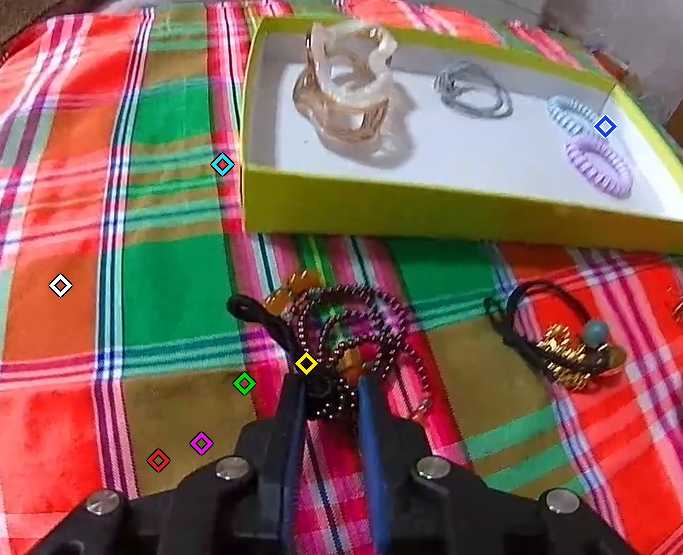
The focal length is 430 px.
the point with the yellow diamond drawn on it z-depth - 5.3 inches.
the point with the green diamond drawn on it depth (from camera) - 5.3 inches.
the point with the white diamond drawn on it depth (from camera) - 5.5 inches.
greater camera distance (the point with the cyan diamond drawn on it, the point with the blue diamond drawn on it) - The point with the blue diamond drawn on it.
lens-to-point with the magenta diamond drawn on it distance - 4.7 inches.
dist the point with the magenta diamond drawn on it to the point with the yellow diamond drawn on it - 1.7 inches.
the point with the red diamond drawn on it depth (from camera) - 4.5 inches.
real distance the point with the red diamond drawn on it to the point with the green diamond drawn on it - 1.5 inches.
